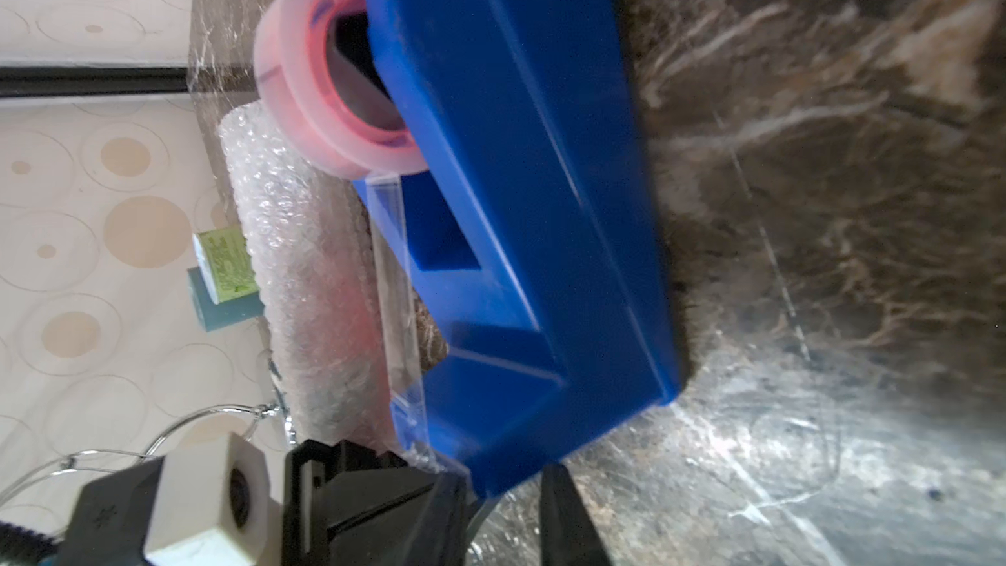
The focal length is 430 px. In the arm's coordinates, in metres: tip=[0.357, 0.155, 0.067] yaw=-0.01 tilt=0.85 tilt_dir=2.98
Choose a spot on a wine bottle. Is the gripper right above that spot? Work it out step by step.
Wine bottle: at (350, 319)
Where the gripper would land: (507, 488)
Error right in the image ≈ -0.172 m
Error up in the image ≈ -0.045 m (as if seen from straight overhead; perspective puts the point's pixel above the landing spot)
Image right, in the arm's axes = (cos(yaw), sin(yaw)) = (cos(-0.01), sin(-0.01)) = (1.000, -0.010)
Image up, in the arm's axes = (-sin(yaw), cos(yaw)) = (0.010, 1.000)
Move = error right × image right + error up × image up = -0.172 × (1.000, -0.010) + (-0.045) × (0.010, 1.000) = (-0.172, -0.043) m
Goal = tip + move = (0.357, 0.155) + (-0.172, -0.043) = (0.185, 0.112) m
Distance to move = √((-0.172)² + (-0.043)²) = 0.177 m
Lined up (within 0.02 m)? 0.177 ≥ 0.02, so no
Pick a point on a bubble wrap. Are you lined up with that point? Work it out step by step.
Bubble wrap: at (290, 231)
Where the gripper would land: (507, 488)
Error right in the image ≈ -0.195 m
Error up in the image ≈ 0.003 m
Image right, in the arm's axes = (cos(yaw), sin(yaw)) = (cos(-0.01), sin(-0.01)) = (1.000, -0.010)
Image up, in the arm's axes = (-sin(yaw), cos(yaw)) = (0.010, 1.000)
Move = error right × image right + error up × image up = -0.195 × (1.000, -0.010) + 0.003 × (0.010, 1.000) = (-0.195, 0.005) m
Goal = tip + move = (0.357, 0.155) + (-0.195, 0.005) = (0.162, 0.160) m
Distance to move = √((-0.195)² + 0.005²) = 0.195 m
Lined up (within 0.02 m)? 0.195 ≥ 0.02, so no
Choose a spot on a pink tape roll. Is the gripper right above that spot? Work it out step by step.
Pink tape roll: at (315, 77)
Where the gripper would land: (507, 488)
Error right in the image ≈ -0.041 m
Error up in the image ≈ 0.080 m
Image right, in the arm's axes = (cos(yaw), sin(yaw)) = (cos(-0.01), sin(-0.01)) = (1.000, -0.010)
Image up, in the arm's axes = (-sin(yaw), cos(yaw)) = (0.010, 1.000)
Move = error right × image right + error up × image up = -0.041 × (1.000, -0.010) + 0.080 × (0.010, 1.000) = (-0.040, 0.080) m
Goal = tip + move = (0.357, 0.155) + (-0.040, 0.080) = (0.317, 0.235) m
Distance to move = √((-0.040)² + 0.080²) = 0.089 m
Lined up (within 0.02 m)? 0.089 ≥ 0.02, so no
